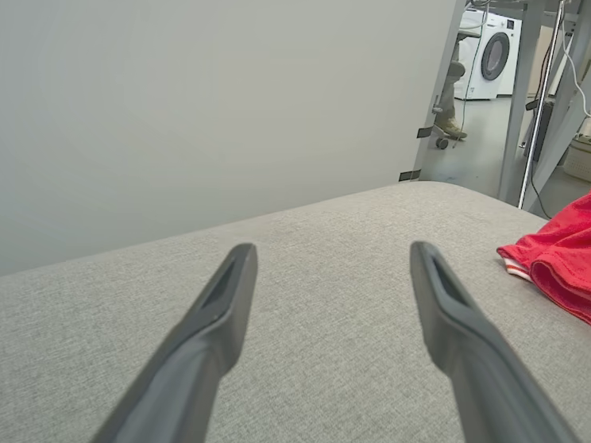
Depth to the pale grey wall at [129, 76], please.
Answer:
473 mm
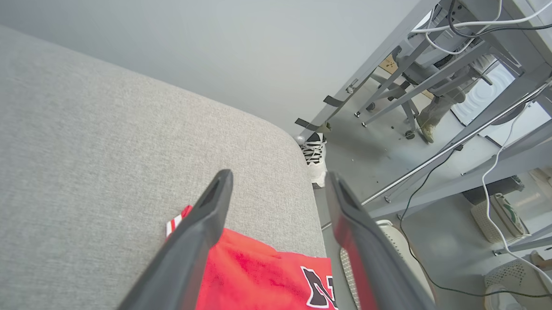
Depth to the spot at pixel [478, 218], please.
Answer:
1626 mm
